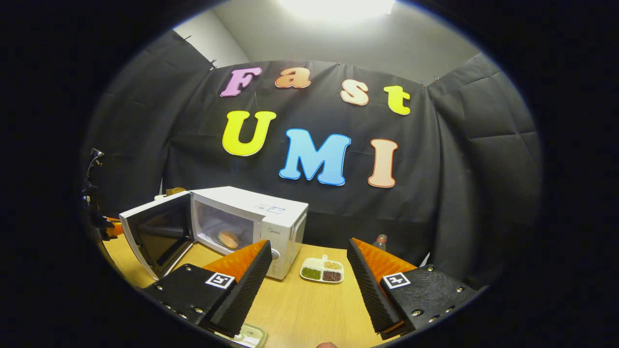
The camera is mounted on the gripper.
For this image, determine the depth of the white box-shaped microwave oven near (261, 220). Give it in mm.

390

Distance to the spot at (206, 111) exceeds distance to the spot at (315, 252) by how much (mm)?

192

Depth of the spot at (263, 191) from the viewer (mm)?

810

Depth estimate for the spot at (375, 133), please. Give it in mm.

746

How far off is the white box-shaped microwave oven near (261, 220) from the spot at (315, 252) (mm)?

380

